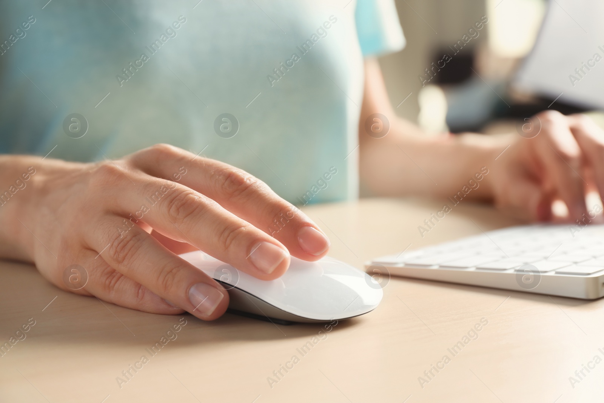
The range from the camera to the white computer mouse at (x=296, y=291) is 32 centimetres.
